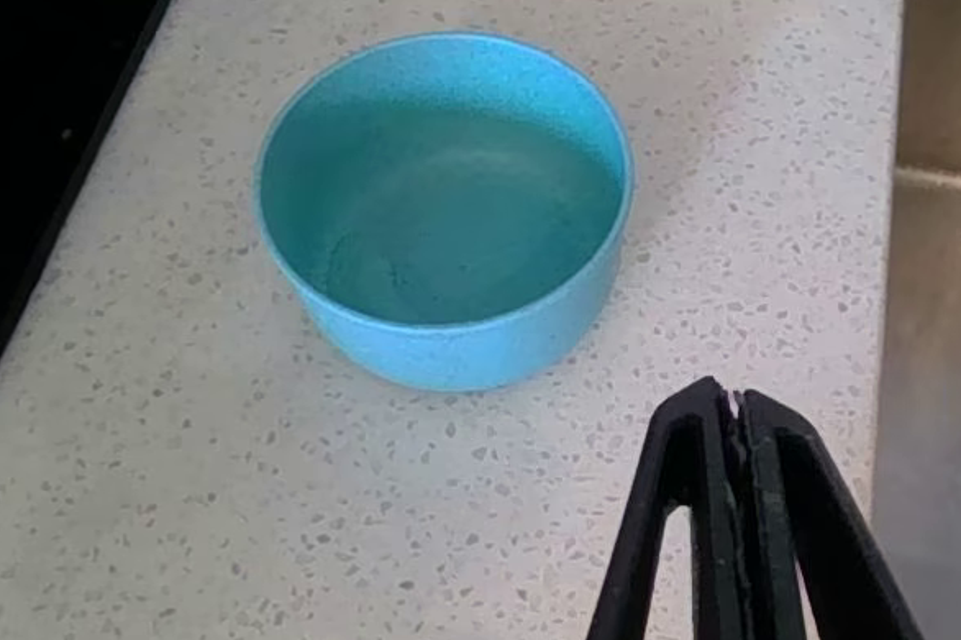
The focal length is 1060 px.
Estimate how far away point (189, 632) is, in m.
0.30
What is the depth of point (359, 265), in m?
0.33
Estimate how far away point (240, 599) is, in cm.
30.2
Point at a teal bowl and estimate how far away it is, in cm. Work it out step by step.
Position in the image: (441, 166)
Edge pixels: (402, 382), (475, 32)
Apparent size = √((475 − 402)² + (382 − 32)²) = 358 px
Physical size ≈ 11.1 cm
Distance = focal length × physical size / apparent size = 1060 × 11.1 / 358 = 32.9 cm
